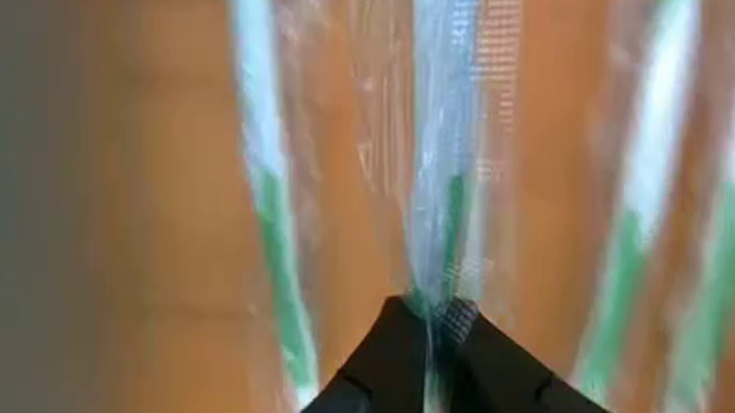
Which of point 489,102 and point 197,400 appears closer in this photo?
point 489,102

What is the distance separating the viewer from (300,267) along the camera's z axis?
6.03 inches

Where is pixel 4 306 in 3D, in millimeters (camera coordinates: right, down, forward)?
(-98, 27, 161)

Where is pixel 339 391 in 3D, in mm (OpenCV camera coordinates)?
(-3, 21, 69)

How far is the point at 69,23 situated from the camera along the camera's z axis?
0.142m

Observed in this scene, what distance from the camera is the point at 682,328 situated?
15.3cm

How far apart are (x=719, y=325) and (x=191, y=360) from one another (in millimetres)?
140

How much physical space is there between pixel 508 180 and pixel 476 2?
0.042m

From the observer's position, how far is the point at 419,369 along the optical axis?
7.6cm

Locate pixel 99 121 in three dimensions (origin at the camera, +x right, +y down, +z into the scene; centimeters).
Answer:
(-6.6, -2.1, 14.8)

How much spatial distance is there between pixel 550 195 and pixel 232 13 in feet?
0.286

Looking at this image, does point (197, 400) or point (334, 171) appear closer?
point (334, 171)

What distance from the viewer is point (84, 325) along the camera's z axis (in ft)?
0.530

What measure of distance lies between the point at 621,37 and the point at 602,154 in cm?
2.7

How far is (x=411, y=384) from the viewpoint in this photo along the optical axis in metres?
0.071

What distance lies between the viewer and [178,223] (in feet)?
0.505

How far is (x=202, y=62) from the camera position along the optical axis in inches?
5.64

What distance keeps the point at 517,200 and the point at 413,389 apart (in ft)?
0.283

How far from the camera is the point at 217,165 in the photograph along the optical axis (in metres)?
0.150

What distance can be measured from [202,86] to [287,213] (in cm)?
3.7
